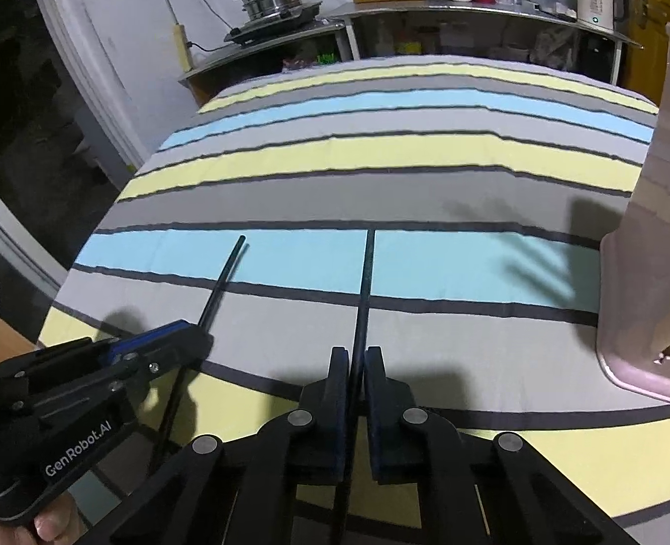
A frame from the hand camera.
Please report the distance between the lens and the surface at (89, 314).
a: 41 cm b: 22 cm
b
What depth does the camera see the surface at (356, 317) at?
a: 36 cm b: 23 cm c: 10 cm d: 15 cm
d
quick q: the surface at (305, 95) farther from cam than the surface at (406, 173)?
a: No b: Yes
b
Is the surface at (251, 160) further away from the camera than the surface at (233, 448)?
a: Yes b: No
a
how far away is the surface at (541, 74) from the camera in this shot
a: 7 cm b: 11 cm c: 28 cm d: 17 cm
c
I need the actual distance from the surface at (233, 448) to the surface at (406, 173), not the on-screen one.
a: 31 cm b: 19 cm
b
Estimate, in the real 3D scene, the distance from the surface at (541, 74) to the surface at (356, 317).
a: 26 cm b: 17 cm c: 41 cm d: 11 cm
c
